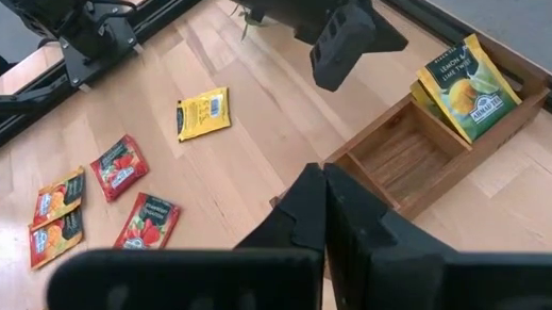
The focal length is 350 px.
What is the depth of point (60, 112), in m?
0.557
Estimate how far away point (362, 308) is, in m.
0.066
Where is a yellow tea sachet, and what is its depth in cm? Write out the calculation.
Pixel: (201, 110)
Edges: (177, 122), (228, 105)
Apparent size = sqrt((228 - 177)^2 + (122 - 105)^2) = 54 px
Actual size: about 7.4 cm
Distance = focal length * actual size / apparent size = 350 * 7.4 / 54 = 48.0 cm
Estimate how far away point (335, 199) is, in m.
0.084
